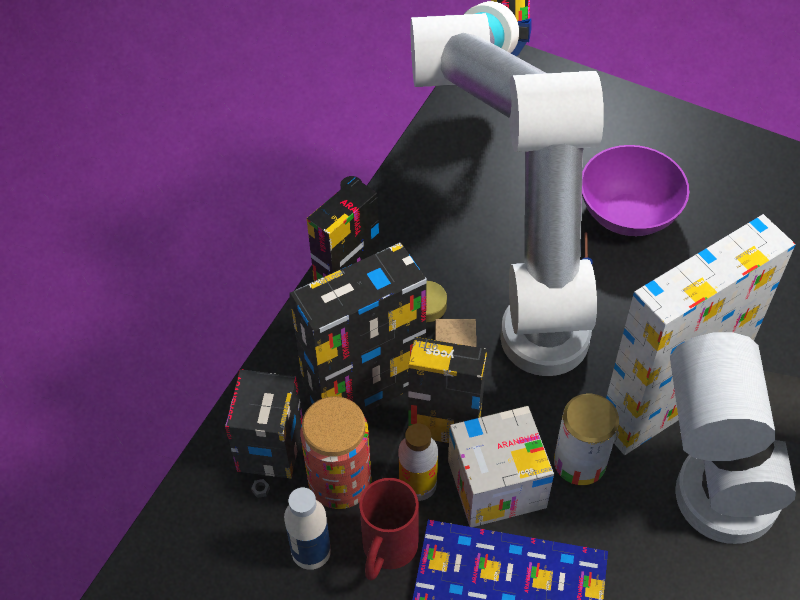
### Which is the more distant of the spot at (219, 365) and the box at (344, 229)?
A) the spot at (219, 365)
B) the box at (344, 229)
A)

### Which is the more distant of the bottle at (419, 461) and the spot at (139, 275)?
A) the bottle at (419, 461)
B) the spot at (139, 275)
B)

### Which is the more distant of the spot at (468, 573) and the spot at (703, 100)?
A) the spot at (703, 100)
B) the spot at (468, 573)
A)

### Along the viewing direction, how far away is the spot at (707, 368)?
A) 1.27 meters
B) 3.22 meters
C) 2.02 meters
A)

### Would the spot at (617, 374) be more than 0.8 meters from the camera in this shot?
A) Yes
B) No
A)

